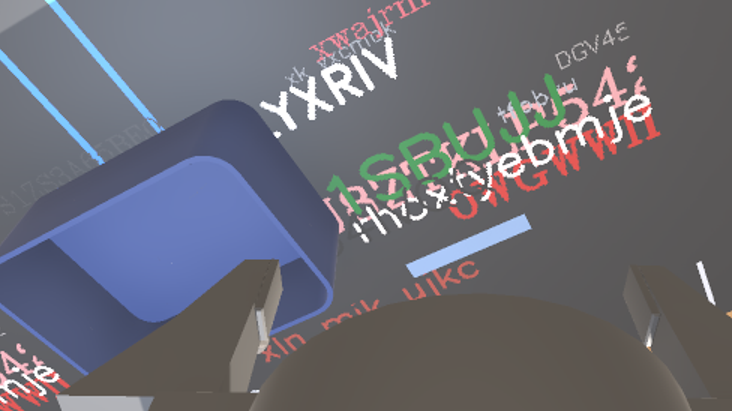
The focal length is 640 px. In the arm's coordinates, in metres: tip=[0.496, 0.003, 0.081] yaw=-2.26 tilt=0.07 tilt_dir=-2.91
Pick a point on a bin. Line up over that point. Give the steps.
Bin: pixel (164, 237)
Spot straight below the gripper: (421, 53)
Error right in the image ≈ -0.138 m
Error up in the image ≈ -0.102 m
Image right, in the arm's axes = (cos(yaw), sin(yaw)) = (cos(-2.26), sin(-2.26)) = (-0.636, -0.772)
Image up, in the arm's axes = (-sin(yaw), cos(yaw)) = (0.772, -0.636)
Move = error right * image right + error up * image up = -0.138 * (-0.636, -0.772) + (-0.102) * (0.772, -0.636) = (0.009, 0.171) m
Target = tip + move = (0.496, 0.003) + (0.009, 0.171) = (0.505, 0.174) m
Length of the move = sqrt(0.009^2 + 0.171^2) = 0.171 m
Lined up before moving (within 0.02 m)? 0.171 >= 0.02, so no
